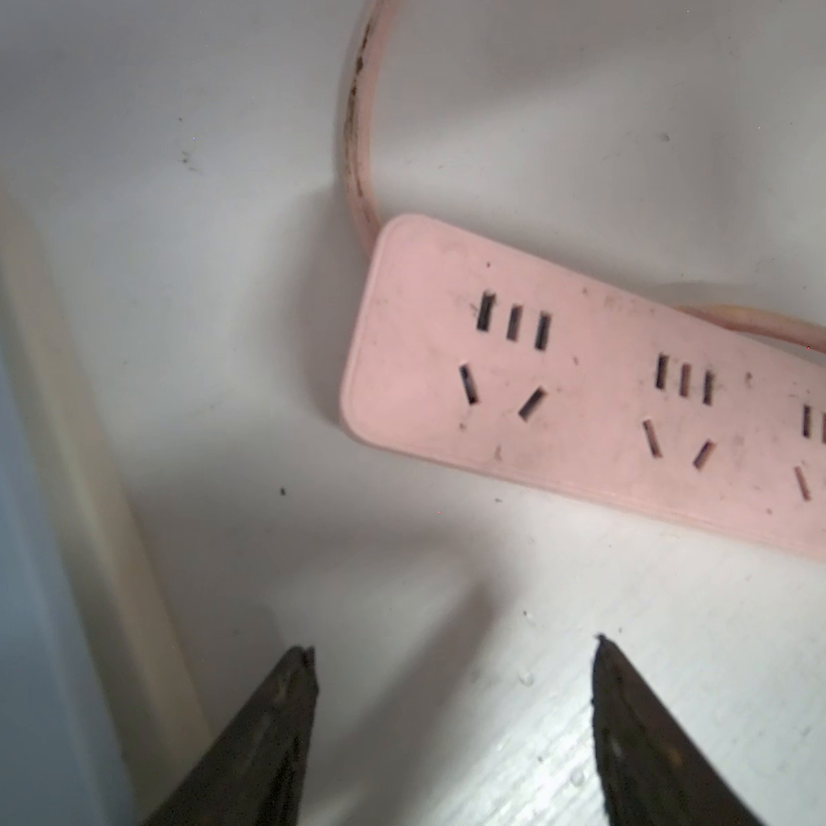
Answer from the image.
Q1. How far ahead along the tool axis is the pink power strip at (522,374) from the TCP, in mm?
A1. about 25 millimetres

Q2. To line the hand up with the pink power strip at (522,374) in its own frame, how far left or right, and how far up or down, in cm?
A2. 1.6 centimetres to the right, 5.0 centimetres up

